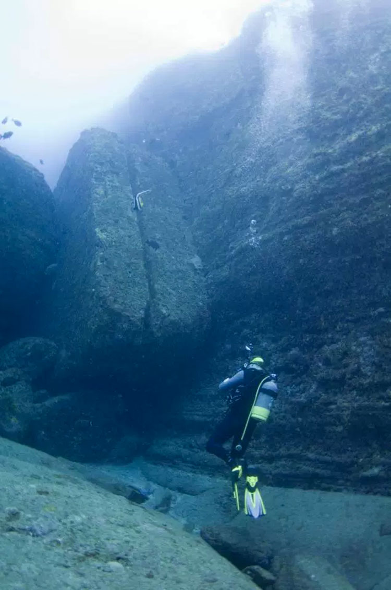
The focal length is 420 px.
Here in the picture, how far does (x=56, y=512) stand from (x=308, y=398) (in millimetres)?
3964

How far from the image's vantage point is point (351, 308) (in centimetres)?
641

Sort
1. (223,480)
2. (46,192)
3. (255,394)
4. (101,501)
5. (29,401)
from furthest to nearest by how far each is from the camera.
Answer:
(46,192)
(29,401)
(223,480)
(255,394)
(101,501)

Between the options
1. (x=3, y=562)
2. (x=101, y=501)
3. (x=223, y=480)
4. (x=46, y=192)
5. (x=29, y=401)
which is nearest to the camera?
(x=3, y=562)

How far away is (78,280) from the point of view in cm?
855

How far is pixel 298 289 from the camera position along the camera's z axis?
23.6 feet

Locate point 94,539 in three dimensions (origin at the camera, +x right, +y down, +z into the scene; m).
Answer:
(-0.81, 1.97, 3.40)

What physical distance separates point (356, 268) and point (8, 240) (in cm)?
740

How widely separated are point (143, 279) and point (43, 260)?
3.28 metres

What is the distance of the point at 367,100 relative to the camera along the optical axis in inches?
306

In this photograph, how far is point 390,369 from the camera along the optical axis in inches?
221

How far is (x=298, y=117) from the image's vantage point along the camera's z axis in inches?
346

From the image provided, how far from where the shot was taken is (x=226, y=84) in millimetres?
12180

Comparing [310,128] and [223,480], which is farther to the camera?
[310,128]

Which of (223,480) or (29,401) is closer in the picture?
(223,480)

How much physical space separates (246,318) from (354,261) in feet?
7.56

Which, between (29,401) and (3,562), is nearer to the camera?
(3,562)

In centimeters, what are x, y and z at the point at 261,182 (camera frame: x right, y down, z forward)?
(138, -234, 877)

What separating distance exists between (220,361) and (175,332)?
107cm

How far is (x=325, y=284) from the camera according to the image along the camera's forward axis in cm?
684

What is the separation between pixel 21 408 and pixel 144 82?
1194 cm

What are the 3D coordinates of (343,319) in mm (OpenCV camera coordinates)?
(2265, 378, 6434)

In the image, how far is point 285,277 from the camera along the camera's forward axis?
740cm
